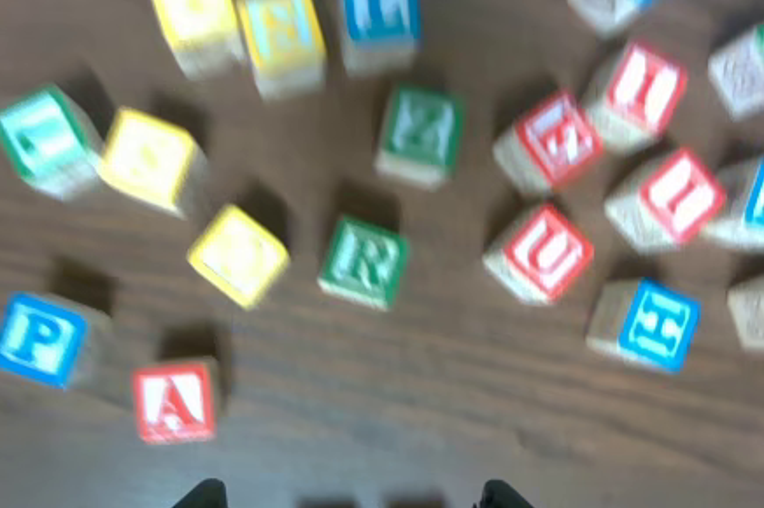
1. Estimate the yellow cube located at x=155, y=162's real width, not how big it looks in the image. Give it in meters. Just the number.
0.038
2. Estimate the distance from the camera to the yellow cube located at x=155, y=162. Give it in meters. Just the number.
0.227
